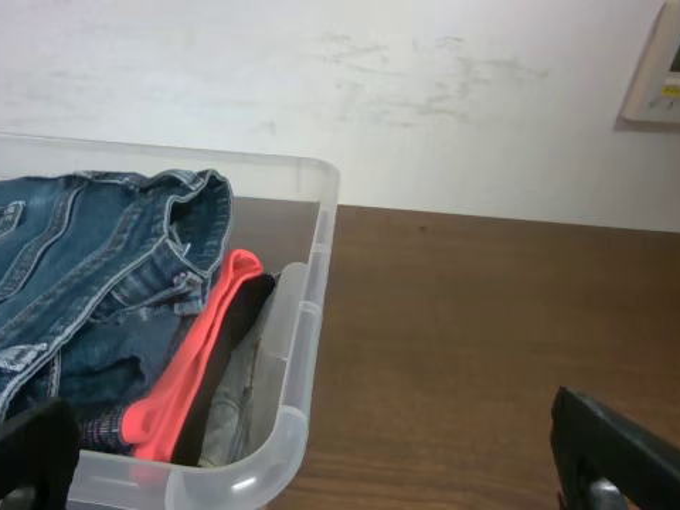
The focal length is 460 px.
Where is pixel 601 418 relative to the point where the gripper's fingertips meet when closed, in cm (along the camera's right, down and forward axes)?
(5.2, -0.8, -1.6)

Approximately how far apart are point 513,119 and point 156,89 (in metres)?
0.449

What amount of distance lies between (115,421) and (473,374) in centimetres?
27.4

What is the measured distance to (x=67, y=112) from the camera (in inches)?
22.66

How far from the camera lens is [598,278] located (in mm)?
528

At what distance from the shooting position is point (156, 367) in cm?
20.7

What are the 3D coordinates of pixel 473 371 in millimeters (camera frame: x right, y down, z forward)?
(104, 91, 371)

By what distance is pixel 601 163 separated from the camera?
2.003 ft

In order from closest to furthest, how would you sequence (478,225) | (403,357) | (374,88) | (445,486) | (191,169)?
(445,486) < (191,169) < (403,357) < (374,88) < (478,225)

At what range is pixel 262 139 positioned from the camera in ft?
1.971

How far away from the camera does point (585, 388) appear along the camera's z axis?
0.371 m

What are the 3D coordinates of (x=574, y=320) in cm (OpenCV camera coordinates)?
(21.7, 6.1, 45.1)

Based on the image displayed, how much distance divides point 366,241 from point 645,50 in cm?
37.2

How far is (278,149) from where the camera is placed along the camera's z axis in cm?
60.7

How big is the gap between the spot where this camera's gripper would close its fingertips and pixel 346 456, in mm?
215

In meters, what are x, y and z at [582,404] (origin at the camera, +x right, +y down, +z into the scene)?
(0.042, 0.026, 0.084)

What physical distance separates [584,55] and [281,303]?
1.574 feet

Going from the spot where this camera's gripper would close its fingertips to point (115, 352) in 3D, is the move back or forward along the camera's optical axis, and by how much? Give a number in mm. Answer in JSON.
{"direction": "forward", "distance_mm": 98}

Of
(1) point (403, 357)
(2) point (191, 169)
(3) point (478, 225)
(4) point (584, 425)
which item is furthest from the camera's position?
(3) point (478, 225)

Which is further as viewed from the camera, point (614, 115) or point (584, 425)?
point (614, 115)

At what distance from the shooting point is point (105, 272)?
8.88 inches

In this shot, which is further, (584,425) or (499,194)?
(499,194)

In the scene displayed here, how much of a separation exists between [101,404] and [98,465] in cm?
6.7

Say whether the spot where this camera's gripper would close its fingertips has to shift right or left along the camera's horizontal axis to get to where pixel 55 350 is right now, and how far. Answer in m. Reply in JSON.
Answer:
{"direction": "left", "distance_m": 0.101}

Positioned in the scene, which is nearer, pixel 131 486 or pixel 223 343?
pixel 131 486

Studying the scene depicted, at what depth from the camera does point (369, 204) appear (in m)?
0.645

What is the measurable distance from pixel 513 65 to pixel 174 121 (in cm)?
42.2
